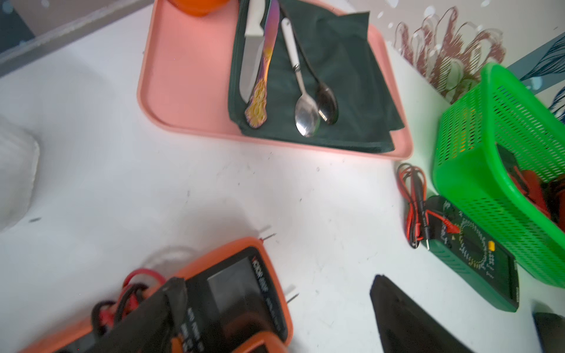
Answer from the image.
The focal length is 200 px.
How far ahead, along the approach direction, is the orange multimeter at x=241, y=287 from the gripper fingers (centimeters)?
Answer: Estimated 2.9 centimeters.
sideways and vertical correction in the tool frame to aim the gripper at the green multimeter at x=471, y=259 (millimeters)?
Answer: Shift 262 millimeters right and 133 millimeters down.
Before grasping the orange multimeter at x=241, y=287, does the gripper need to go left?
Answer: Yep.
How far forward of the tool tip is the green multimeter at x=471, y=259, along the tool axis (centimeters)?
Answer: 12.7 centimeters or so.
